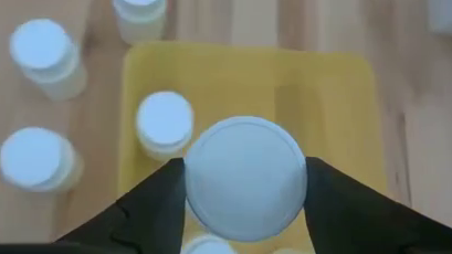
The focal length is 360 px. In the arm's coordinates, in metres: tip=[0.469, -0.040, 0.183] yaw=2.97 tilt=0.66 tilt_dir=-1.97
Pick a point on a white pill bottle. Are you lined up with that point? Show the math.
White pill bottle: at (244, 180)
Going straight down, the gripper lands at: (245, 171)
Gap right in the image ≈ -0.002 m
Gap up in the image ≈ -0.003 m
Image right, in the arm's axes = (cos(yaw), sin(yaw)) = (cos(2.97), sin(2.97)) = (-0.985, 0.171)
Image up, in the arm's axes = (-sin(yaw), cos(yaw)) = (-0.171, -0.985)
Move = gap right × image right + gap up × image up = -0.002 × (-0.985, 0.171) + (-0.003) × (-0.171, -0.985) = (0.002, 0.003) m
Goal = tip + move = (0.469, -0.040) + (0.002, 0.003) = (0.471, -0.037) m
Distance to move = √(0.002² + 0.003²) = 0.004 m
Lined up (within 0.02 m)? 0.004 < 0.02, so yes
